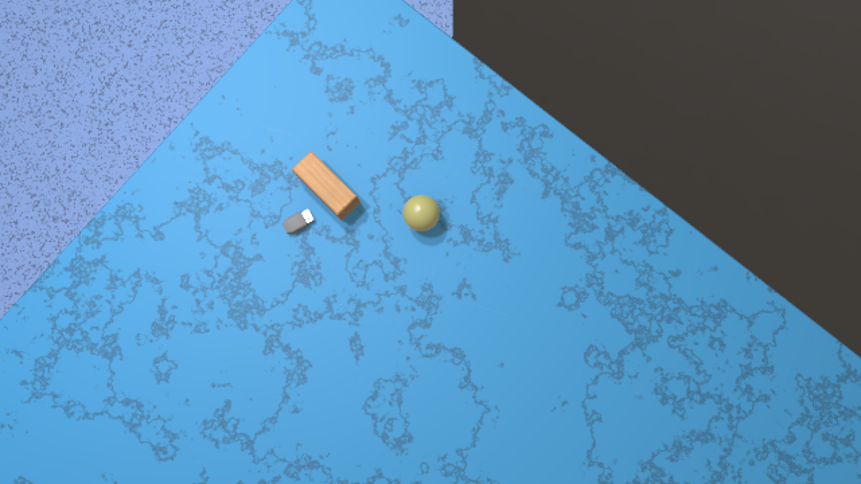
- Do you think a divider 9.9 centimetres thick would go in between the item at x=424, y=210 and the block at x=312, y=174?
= Nope.
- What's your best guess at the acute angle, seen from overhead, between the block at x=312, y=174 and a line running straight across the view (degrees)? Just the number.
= 45
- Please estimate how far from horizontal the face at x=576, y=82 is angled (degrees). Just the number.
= 90
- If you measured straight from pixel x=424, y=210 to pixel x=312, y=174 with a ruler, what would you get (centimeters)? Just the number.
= 12.9
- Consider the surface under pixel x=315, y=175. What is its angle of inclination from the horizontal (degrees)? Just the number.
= 0
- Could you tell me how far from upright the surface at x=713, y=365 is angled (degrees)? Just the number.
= 90
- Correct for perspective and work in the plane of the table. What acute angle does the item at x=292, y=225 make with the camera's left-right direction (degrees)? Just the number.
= 29
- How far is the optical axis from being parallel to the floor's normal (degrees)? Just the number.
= 9
